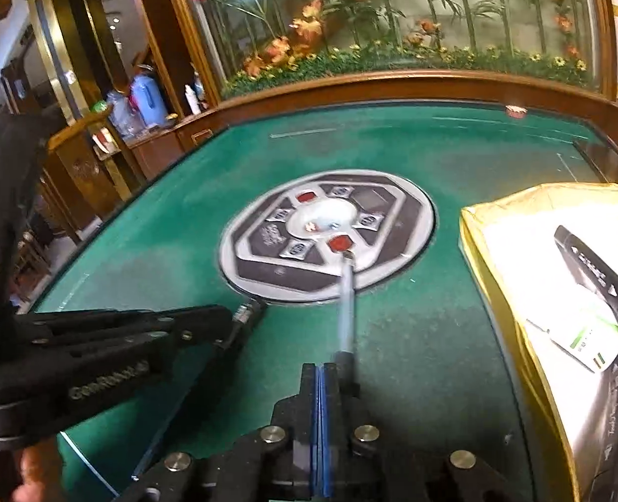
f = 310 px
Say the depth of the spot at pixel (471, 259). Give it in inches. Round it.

approximately 7 inches

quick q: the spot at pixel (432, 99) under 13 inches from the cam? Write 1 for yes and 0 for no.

0

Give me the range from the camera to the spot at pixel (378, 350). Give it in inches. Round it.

approximately 6 inches

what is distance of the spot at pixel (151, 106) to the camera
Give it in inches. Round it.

approximately 57 inches

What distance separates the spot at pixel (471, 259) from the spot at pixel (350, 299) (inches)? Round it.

approximately 3 inches

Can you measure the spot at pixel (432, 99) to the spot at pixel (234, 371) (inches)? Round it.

approximately 23 inches

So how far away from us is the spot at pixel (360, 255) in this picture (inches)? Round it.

approximately 9 inches

